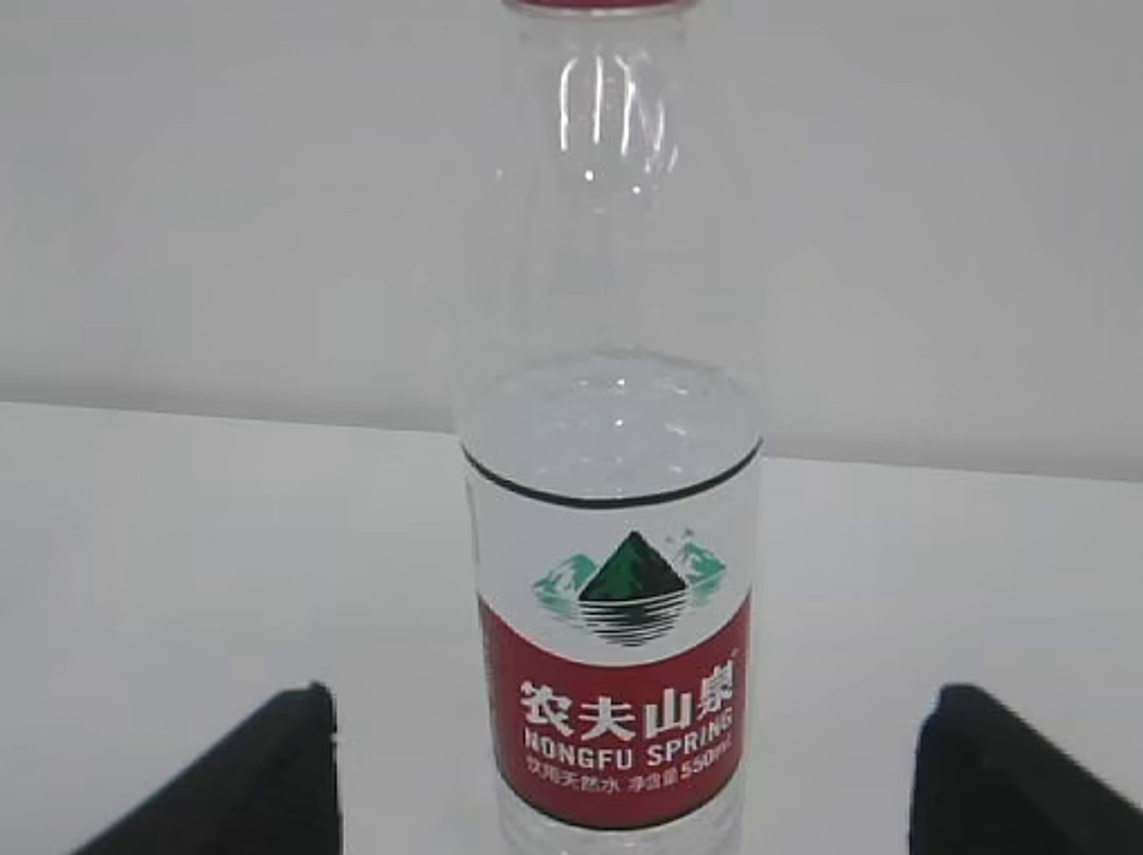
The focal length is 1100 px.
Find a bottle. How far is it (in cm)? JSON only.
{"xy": [611, 402], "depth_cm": 20.2}
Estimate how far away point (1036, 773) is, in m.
0.094
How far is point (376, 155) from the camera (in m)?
0.431
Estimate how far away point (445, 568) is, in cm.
39.9
